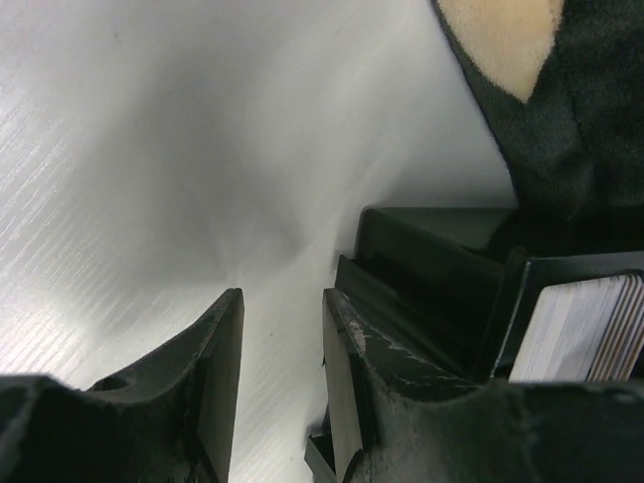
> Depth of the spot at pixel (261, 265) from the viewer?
approximately 16.0 centimetres
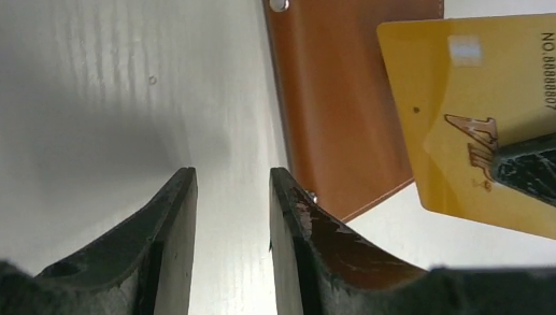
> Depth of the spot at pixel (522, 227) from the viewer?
approximately 16.9 centimetres
